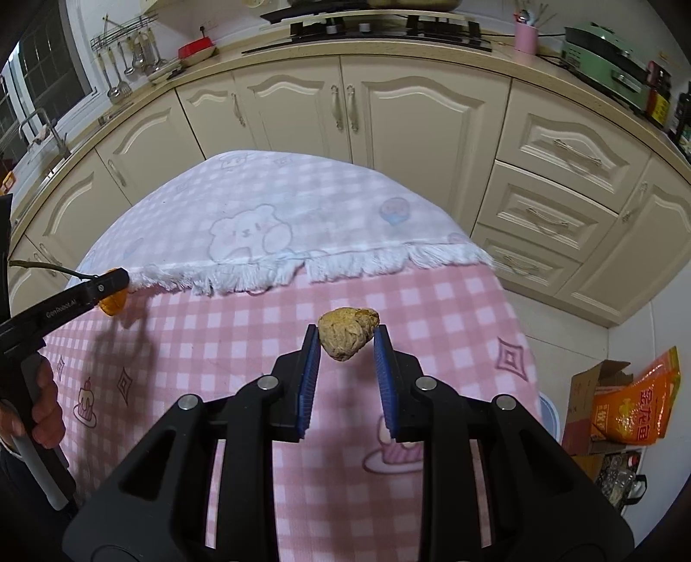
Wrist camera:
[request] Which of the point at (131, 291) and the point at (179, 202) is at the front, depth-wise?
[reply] the point at (131, 291)
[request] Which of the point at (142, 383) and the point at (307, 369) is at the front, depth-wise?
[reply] the point at (307, 369)
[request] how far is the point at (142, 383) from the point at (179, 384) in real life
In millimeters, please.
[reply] roughly 44 mm
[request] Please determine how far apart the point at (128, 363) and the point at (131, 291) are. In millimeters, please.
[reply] roughly 79 mm
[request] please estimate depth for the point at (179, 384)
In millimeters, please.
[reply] roughly 153 mm
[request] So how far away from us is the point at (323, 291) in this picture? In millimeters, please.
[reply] roughly 186 mm
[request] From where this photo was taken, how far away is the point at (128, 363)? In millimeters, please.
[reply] roughly 163 mm
